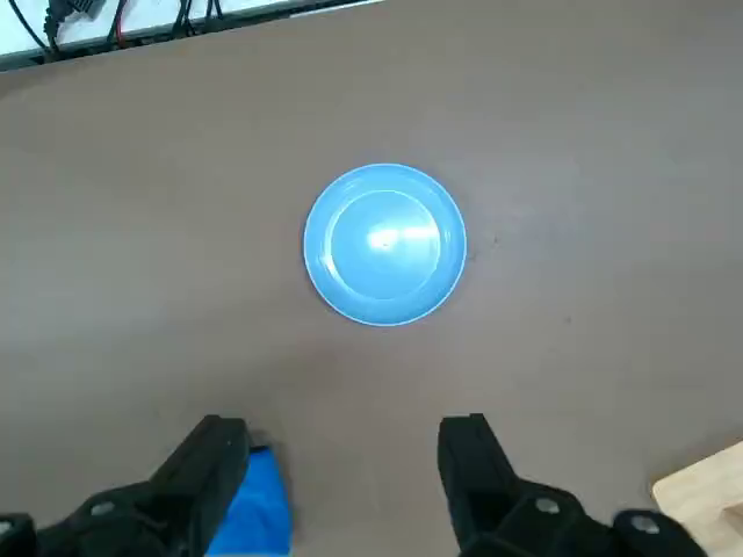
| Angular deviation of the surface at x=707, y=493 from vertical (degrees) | 90 |
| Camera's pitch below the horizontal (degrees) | 87 |
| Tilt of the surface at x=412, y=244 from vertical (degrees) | 89 |
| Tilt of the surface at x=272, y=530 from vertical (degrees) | 67 |
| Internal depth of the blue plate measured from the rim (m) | 0.018 |
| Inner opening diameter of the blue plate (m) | 0.186 |
